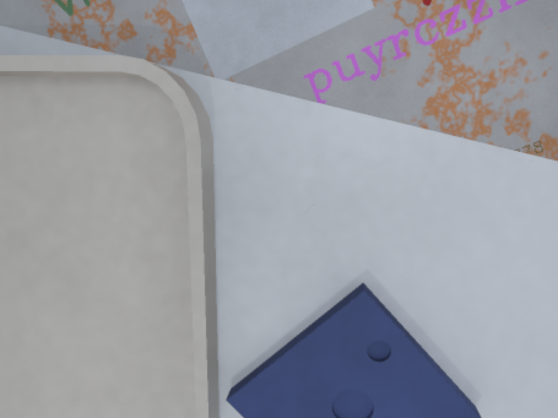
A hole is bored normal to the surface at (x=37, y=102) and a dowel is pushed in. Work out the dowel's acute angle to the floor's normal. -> 0 deg
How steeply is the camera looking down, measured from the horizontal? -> 78 deg
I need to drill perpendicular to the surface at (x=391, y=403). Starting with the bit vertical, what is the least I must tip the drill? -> 0 deg
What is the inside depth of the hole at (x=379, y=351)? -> 0.004 metres
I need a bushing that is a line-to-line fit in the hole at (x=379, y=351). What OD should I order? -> 0.013 metres
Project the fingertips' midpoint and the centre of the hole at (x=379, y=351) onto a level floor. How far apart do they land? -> 0.064 metres
